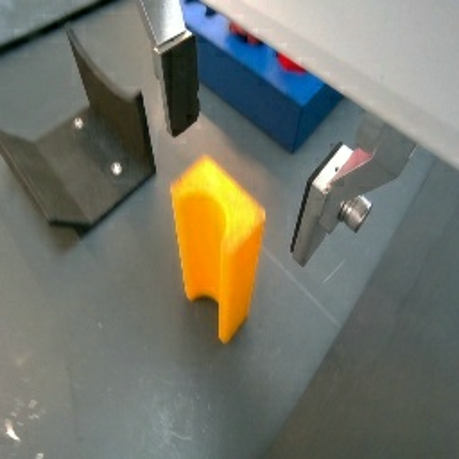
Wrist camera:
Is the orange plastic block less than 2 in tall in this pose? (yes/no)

No

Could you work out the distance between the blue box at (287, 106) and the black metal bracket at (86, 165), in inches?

8.4

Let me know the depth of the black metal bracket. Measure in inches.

11.4

